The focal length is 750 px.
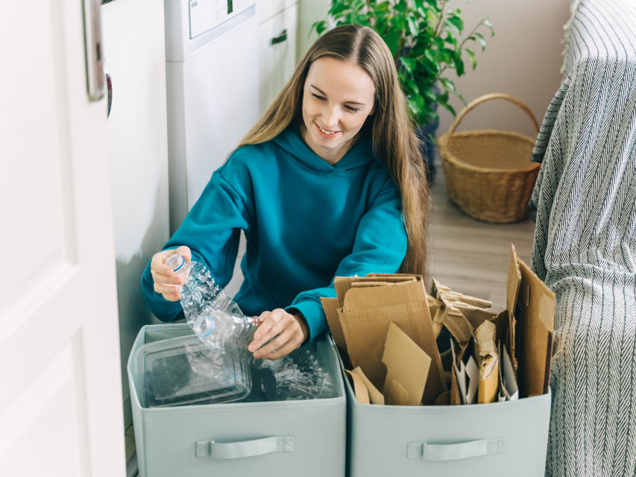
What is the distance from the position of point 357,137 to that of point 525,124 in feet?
5.74

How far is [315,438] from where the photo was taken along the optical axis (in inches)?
48.7

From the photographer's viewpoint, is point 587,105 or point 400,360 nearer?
point 400,360

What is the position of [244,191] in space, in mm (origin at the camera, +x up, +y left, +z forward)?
(94, 147, 1500)

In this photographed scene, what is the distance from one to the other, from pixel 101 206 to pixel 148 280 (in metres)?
0.57

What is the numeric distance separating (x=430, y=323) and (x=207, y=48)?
791mm

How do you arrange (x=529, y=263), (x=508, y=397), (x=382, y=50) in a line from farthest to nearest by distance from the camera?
(x=529, y=263), (x=382, y=50), (x=508, y=397)

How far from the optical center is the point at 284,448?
4.06 ft

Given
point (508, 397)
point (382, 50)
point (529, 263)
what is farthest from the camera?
point (529, 263)

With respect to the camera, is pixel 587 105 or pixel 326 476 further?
pixel 587 105

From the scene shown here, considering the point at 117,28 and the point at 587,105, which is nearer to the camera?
the point at 117,28

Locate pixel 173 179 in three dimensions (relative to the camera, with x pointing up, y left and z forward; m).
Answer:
(0.13, 0.31, 1.61)

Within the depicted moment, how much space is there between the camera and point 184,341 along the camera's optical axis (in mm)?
1402

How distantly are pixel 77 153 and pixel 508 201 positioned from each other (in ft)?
6.86

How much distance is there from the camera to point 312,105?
4.74ft

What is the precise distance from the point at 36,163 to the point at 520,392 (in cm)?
96

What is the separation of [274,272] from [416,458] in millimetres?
508

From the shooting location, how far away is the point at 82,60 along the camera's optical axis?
0.74 metres

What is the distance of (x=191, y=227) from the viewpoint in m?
1.44

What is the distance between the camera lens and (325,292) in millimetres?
1411

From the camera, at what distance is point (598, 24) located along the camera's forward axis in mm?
2040

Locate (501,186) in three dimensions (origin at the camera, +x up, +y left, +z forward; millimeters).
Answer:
(178, -629, 2589)

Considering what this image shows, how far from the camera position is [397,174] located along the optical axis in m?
1.54
